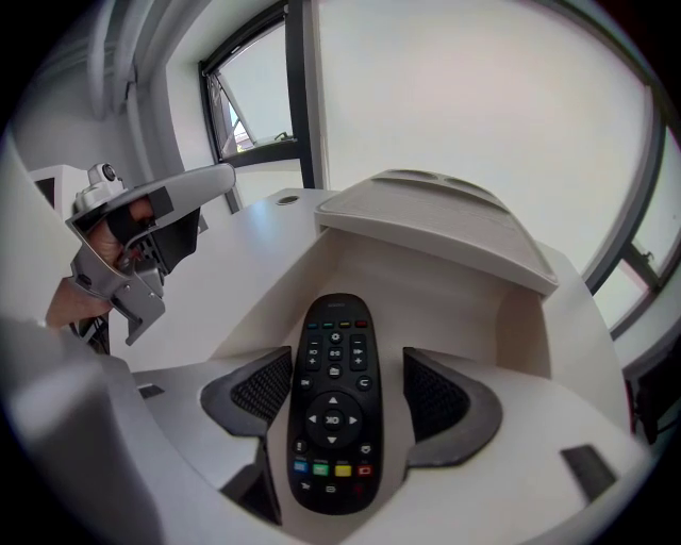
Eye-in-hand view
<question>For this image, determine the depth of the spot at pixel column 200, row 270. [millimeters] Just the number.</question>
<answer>229</answer>
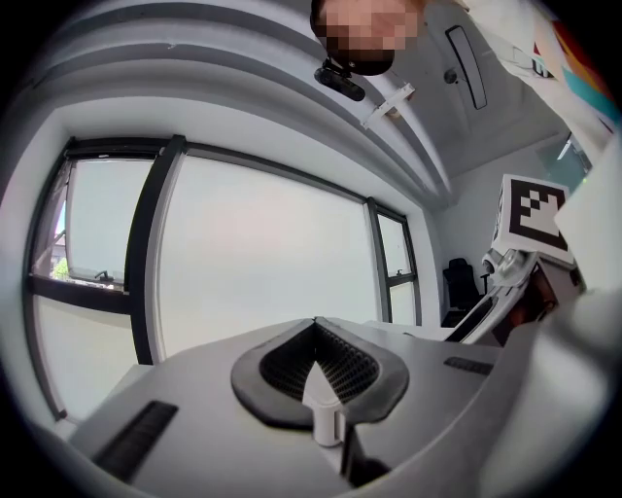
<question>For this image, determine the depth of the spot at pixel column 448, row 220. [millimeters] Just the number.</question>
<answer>2076</answer>
